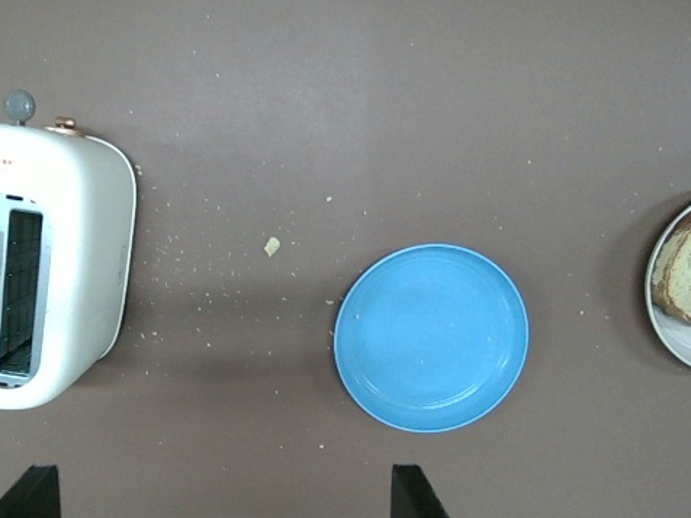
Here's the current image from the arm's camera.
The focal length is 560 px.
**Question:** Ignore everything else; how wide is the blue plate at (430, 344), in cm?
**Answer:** roughly 19.6 cm

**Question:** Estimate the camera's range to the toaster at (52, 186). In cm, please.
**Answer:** roughly 41.3 cm

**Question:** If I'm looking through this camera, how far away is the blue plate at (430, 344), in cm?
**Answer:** roughly 58.7 cm

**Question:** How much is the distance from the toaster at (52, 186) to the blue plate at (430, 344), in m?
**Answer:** roughly 0.399 m

